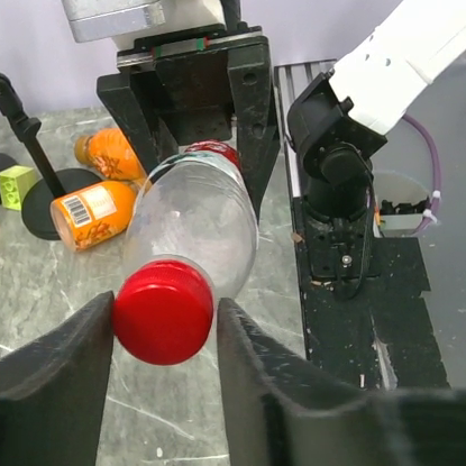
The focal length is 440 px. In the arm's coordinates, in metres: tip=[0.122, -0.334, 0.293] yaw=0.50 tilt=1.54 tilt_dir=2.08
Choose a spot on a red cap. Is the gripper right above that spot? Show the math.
Red cap: at (164, 311)
Spot straight below the gripper: (166, 306)
Gap right in the picture: about 0.003 m
Gap up in the picture: about -0.009 m
Picture right, in the arm's axes = (cos(yaw), sin(yaw)) = (cos(0.50), sin(0.50)) = (0.878, 0.479)
Picture up, in the arm's axes = (-sin(yaw), cos(yaw)) = (-0.479, 0.878)
Move = gap right * picture right + gap up * picture up = 0.003 * (0.878, 0.479) + (-0.009) * (-0.479, 0.878) = (0.007, -0.006) m
New position = tip + move = (0.122, -0.334) + (0.007, -0.006) = (0.129, -0.340) m
Distance to move = sqrt(0.007^2 + (-0.006)^2) = 0.009 m
Lined up (within 0.02 m)? 0.009 < 0.02, so yes
